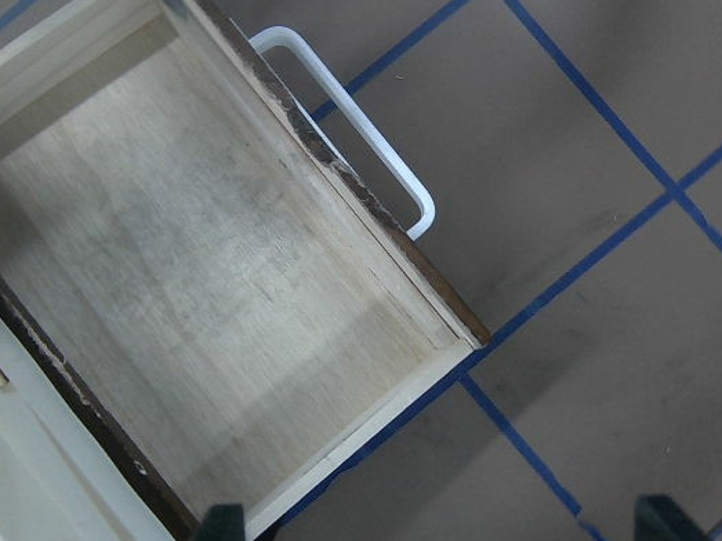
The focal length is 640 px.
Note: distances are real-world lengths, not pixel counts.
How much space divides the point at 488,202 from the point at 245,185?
0.696 ft

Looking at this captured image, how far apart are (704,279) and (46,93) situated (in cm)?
52.6

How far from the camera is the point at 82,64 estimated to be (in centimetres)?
44.3

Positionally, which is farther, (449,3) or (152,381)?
(449,3)

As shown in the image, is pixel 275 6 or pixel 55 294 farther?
pixel 275 6

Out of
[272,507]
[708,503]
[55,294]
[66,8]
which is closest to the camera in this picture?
[272,507]

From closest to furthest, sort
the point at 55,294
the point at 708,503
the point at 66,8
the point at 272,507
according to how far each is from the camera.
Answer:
the point at 272,507, the point at 66,8, the point at 55,294, the point at 708,503

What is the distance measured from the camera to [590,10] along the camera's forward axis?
543 millimetres

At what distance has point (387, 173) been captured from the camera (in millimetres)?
546

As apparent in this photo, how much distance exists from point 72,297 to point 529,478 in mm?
378

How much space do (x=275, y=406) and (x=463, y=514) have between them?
210mm

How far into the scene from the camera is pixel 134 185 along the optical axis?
43.7 centimetres

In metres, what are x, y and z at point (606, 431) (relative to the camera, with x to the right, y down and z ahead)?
(0.206, 0.135, 0.524)

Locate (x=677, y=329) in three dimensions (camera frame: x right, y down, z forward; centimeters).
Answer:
(26.6, 4.9, 52.5)

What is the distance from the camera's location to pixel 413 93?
549 mm

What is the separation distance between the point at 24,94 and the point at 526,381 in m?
0.429

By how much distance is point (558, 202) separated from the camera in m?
0.536

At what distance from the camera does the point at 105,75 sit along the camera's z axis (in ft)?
1.460

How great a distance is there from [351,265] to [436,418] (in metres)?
0.179

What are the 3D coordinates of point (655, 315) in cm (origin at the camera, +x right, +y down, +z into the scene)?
(24.8, 3.8, 52.6)

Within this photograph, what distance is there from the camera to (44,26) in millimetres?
402

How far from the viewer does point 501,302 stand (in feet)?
1.755
